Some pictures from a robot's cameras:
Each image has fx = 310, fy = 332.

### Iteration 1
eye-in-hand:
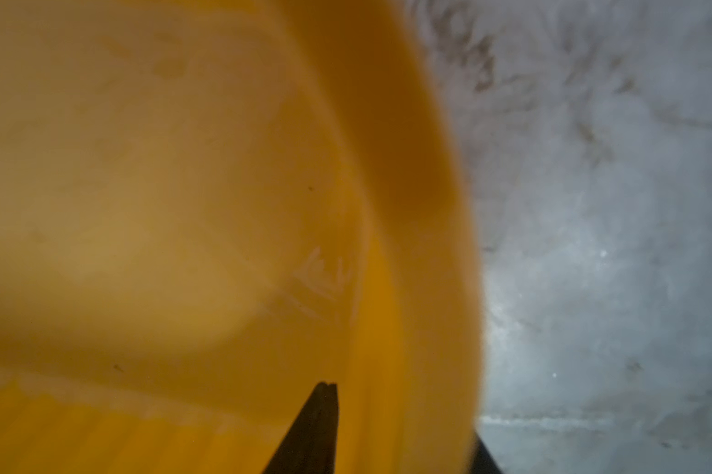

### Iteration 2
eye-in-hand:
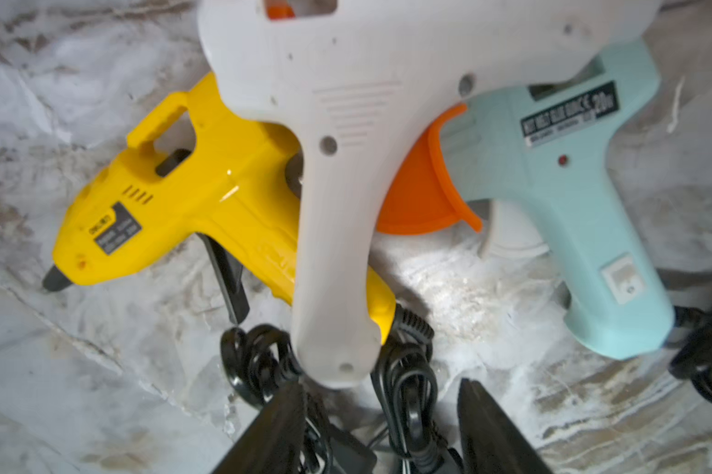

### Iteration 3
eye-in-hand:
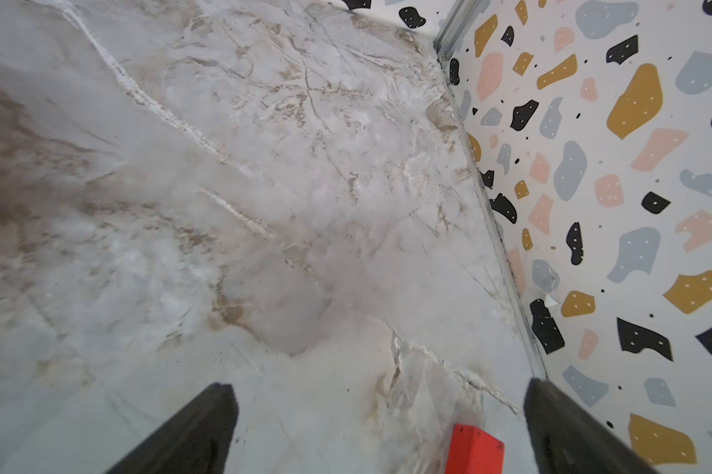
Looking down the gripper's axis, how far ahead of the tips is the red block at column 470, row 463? 6.2 centimeters
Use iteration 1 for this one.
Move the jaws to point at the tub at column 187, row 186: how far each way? 5.7 centimeters left, then 5.6 centimeters up
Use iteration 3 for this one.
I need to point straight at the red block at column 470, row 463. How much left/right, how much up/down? 6.1 centimeters right, then 15.1 centimeters down
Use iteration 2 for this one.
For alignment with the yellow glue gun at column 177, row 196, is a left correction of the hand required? Yes
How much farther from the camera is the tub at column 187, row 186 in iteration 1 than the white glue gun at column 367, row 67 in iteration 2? 2.1 centimeters
